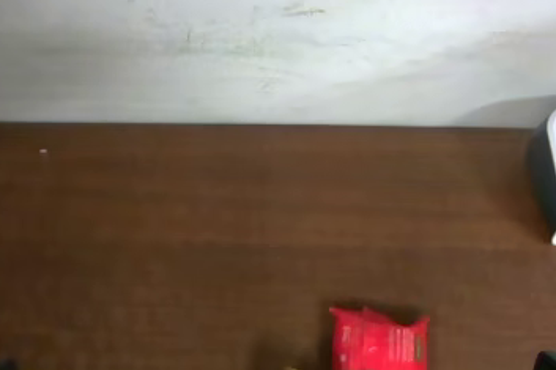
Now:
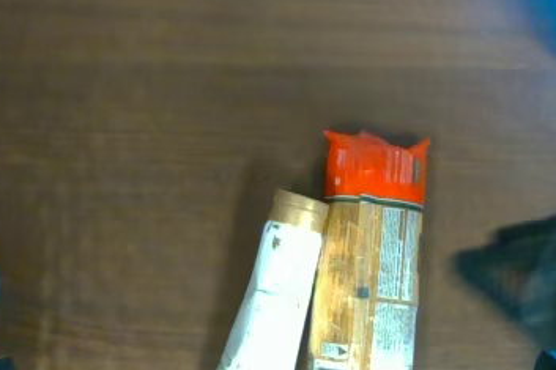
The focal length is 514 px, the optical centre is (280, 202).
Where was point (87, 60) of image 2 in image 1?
[114, 238]
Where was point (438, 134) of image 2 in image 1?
[436, 311]
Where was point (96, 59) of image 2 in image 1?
[122, 237]
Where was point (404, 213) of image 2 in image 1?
out of view
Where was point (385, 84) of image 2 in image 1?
[384, 263]
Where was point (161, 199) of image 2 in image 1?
out of view
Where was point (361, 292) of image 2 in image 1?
out of view
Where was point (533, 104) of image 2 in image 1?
[523, 282]
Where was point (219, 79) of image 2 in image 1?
[233, 257]
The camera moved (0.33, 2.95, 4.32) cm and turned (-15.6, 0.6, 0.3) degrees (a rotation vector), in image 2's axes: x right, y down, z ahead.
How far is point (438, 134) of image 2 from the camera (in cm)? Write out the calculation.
Same point in image 1: (436, 311)
Lens distortion: small
Without the rotation = (436, 311) rotated by (15.6, -0.6, -0.3) degrees = (427, 169)
Parallax in y = 169 - 134 = 35 px
Pixels from centre = 169 - 202 = -33 px
Depth = (focal length * move down - pixels from centre * move ahead) / parallax = (514 * 2.95 - (-33) * 4.32) / 35 = (1516.3 - (-142.56)) / 35 = 1658.86 / 35 = 47.4 cm
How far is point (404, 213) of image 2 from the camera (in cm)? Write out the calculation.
Same point in image 1: out of view, so can't triangulate
Depth ≈ 42.4 cm
